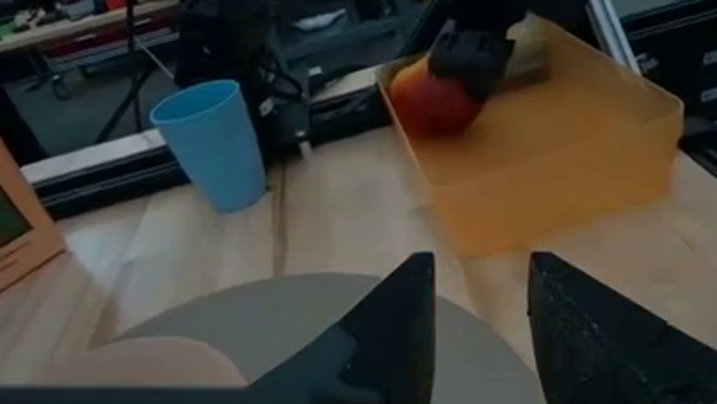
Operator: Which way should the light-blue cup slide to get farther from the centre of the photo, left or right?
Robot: Left.
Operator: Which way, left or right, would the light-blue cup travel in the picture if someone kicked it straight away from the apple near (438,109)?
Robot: Left.
